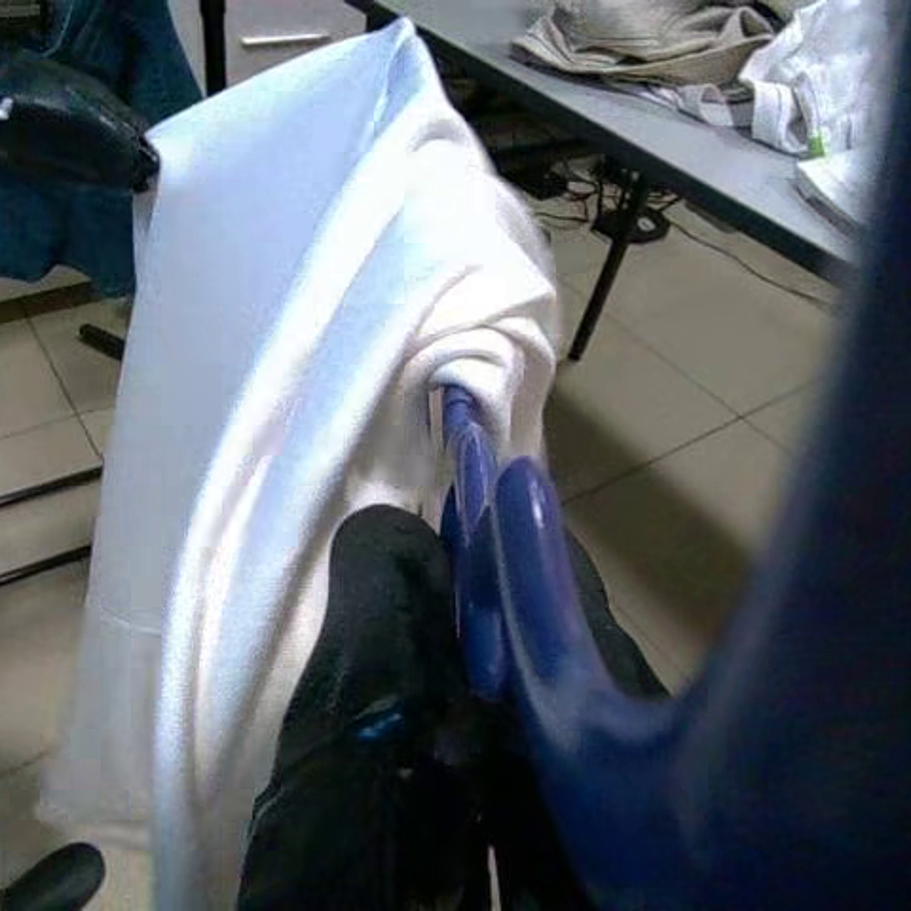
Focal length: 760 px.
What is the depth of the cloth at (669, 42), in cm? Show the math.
Physical size: about 21.8 cm
Endpoints: (513, 42), (765, 42)
Size in the image = 765 - 513 = 252 px
Depth = focal length * physical size / size in the image = 760 * 21.8 / 252 = 65.7 cm
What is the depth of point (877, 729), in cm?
5.3
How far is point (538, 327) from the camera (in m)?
0.122
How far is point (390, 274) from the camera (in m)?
0.122
